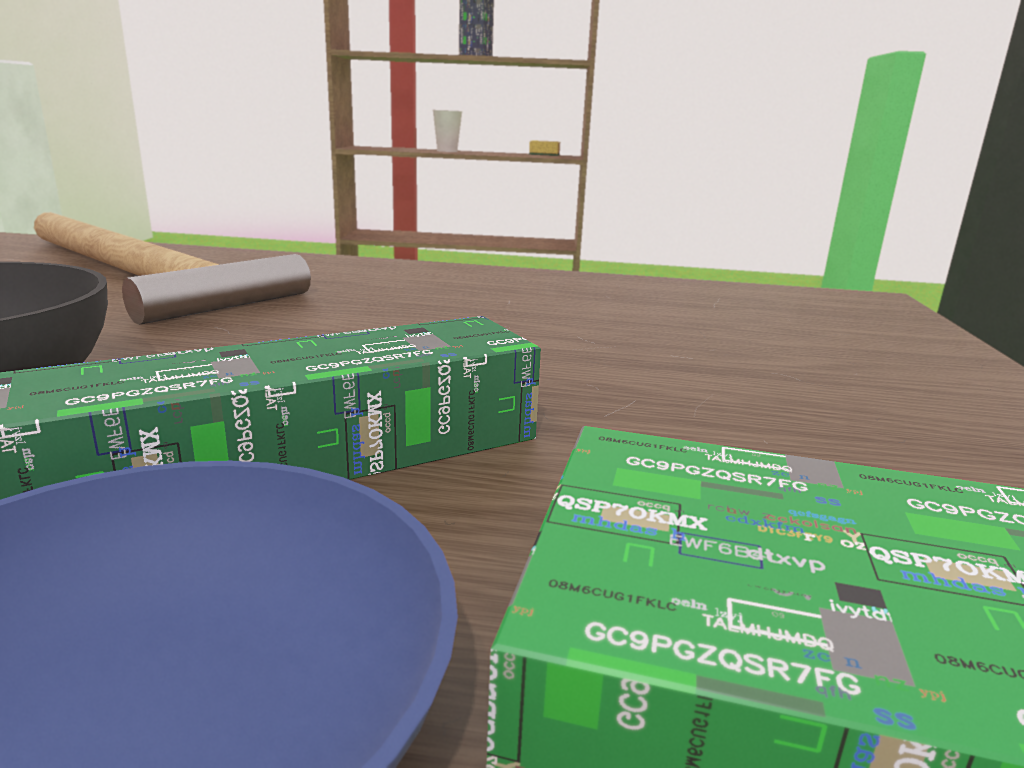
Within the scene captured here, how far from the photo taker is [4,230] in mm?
1132

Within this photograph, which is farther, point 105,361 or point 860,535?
point 105,361

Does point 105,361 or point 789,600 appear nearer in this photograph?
point 789,600

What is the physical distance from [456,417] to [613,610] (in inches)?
5.24

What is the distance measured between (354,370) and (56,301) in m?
0.190

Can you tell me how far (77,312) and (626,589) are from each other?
244 millimetres

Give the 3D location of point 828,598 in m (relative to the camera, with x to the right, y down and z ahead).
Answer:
(0.065, 0.044, 0.146)

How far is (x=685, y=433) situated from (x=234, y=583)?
18.7 centimetres

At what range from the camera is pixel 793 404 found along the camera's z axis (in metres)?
0.332

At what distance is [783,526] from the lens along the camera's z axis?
17.1cm

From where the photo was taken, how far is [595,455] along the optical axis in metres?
0.202

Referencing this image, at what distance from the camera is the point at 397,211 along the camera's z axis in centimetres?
263.5

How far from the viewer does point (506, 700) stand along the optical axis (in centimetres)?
13.3

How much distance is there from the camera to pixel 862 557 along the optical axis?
0.160 meters

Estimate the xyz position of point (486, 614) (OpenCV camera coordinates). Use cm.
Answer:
(-0.7, 6.1, 18.6)

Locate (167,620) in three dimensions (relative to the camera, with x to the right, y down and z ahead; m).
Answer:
(-0.084, 0.058, 0.173)

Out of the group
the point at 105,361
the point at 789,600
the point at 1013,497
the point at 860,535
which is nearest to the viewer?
the point at 789,600

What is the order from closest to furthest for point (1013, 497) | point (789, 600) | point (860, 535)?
1. point (789, 600)
2. point (860, 535)
3. point (1013, 497)

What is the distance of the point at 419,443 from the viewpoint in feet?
0.845

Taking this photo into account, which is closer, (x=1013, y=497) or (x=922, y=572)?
(x=922, y=572)

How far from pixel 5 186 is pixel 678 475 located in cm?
131.0

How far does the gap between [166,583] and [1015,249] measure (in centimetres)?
173.6

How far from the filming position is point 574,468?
19.4 centimetres
